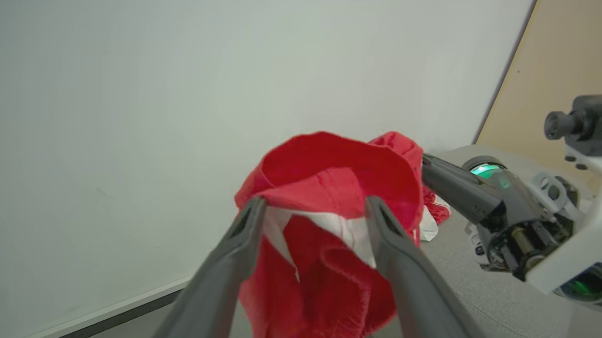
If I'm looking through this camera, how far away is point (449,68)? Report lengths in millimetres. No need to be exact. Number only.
1026
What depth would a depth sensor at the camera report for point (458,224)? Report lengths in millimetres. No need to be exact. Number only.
525
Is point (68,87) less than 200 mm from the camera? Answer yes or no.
no
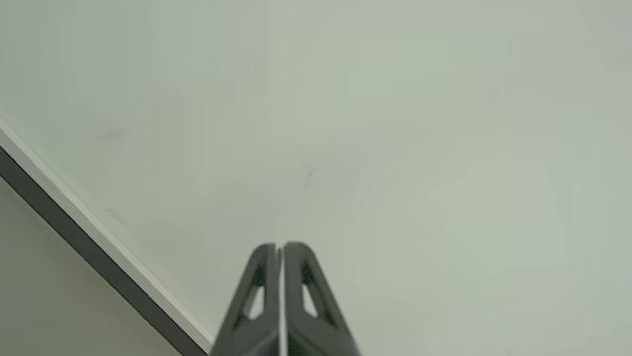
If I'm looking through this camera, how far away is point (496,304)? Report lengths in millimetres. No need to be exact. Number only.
678
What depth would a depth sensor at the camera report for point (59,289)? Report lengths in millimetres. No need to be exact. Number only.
616
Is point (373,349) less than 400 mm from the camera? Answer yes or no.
no
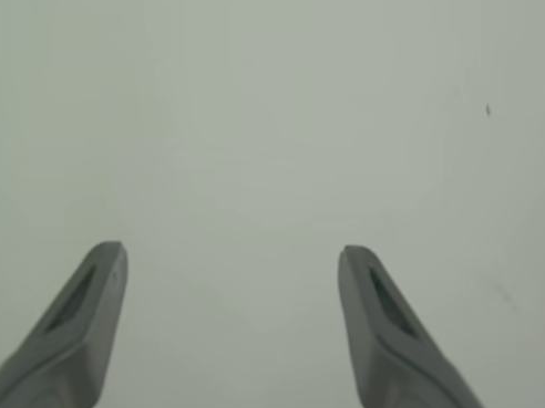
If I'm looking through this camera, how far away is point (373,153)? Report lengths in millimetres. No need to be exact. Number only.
511
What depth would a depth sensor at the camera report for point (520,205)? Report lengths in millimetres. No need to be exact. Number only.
493
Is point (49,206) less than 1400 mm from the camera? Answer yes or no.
yes
